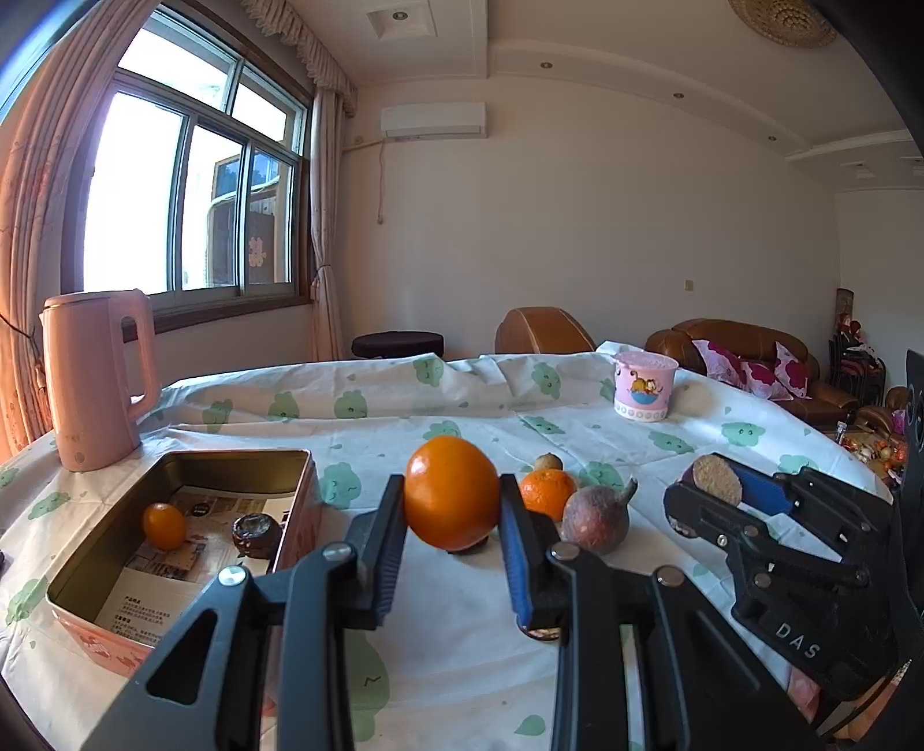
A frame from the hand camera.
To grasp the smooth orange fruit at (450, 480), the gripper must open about 3.0 cm.
